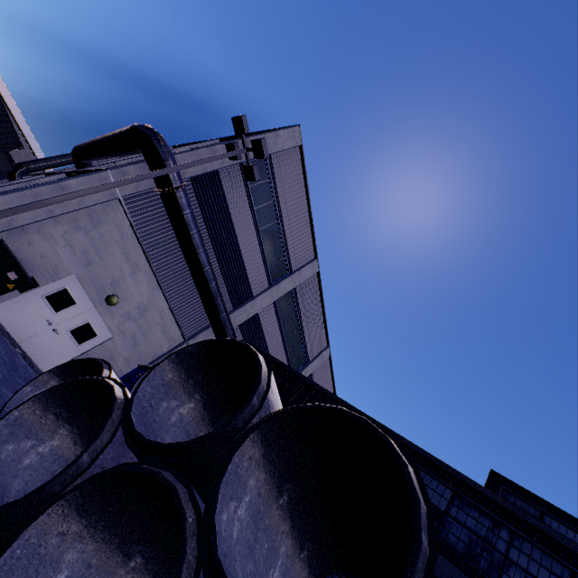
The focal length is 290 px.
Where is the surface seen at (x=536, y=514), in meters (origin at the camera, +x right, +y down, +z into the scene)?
(8.68, 7.92, 10.16)

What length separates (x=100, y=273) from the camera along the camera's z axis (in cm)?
1102

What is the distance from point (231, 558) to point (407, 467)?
185 cm

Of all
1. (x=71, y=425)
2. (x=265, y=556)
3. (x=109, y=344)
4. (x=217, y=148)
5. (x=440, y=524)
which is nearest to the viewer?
(x=265, y=556)

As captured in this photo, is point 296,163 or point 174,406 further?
point 296,163

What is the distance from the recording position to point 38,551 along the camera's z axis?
288cm

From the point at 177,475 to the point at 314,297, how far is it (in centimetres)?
1820

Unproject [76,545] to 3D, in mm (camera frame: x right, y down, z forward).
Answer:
(-2349, 2837, 3191)

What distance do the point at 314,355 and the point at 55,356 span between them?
54.0 feet

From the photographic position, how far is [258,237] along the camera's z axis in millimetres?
15953

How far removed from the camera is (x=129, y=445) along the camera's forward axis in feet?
11.5

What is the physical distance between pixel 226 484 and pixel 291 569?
3383 mm

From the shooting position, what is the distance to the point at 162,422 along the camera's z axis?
456 centimetres

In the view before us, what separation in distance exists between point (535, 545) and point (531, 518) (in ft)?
1.85

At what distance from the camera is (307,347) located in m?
21.9

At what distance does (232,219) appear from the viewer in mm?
14477

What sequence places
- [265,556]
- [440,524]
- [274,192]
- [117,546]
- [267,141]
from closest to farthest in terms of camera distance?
[117,546] < [265,556] < [440,524] < [267,141] < [274,192]

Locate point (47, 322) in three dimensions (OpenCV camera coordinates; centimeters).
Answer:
(-865, 121, 1035)

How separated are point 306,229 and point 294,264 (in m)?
2.32

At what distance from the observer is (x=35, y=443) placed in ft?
14.6

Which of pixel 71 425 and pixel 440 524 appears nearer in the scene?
pixel 71 425

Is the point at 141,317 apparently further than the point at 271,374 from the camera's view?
Yes

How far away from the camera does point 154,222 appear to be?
1193 centimetres
